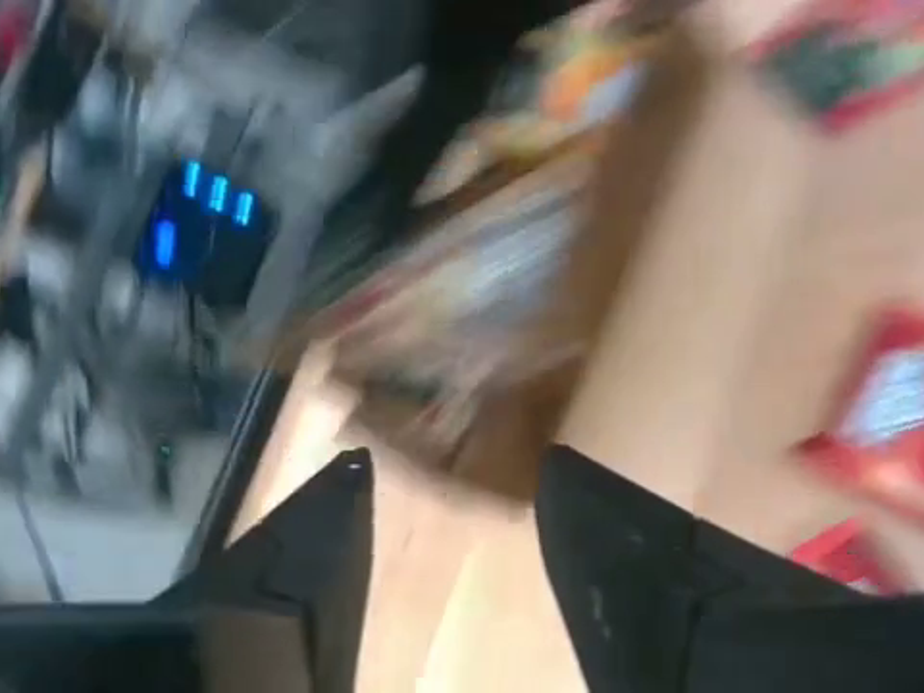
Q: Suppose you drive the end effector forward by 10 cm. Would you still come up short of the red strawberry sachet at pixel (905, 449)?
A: no
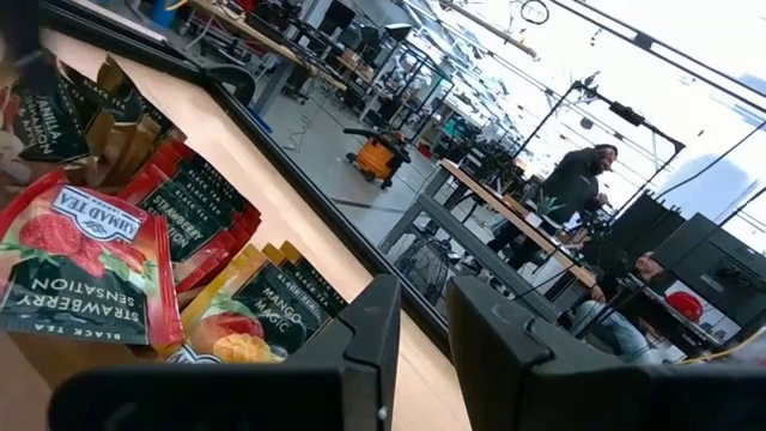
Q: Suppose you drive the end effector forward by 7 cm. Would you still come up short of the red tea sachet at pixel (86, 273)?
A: no
